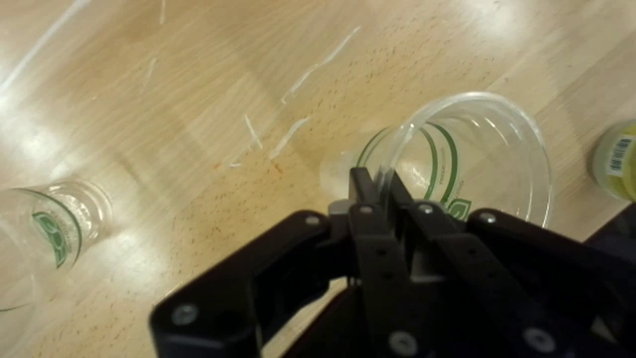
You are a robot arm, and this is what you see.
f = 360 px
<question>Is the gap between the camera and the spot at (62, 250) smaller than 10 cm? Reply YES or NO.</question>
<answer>NO</answer>
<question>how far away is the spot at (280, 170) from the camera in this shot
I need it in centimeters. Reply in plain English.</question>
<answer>Looking through the camera, the spot at (280, 170) is about 28.1 cm away.</answer>
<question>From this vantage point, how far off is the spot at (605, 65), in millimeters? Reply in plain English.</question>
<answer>The camera sees the spot at (605, 65) at a depth of 290 mm.</answer>
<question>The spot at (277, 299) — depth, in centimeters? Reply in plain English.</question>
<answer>From the viewpoint of this photo, the spot at (277, 299) is 10.7 cm away.</answer>
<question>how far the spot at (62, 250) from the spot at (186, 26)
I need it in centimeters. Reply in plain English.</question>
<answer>The spot at (62, 250) and the spot at (186, 26) are 16.3 cm apart.</answer>
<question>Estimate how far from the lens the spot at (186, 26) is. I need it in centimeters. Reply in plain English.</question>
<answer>The spot at (186, 26) is at a depth of 25.4 cm.</answer>
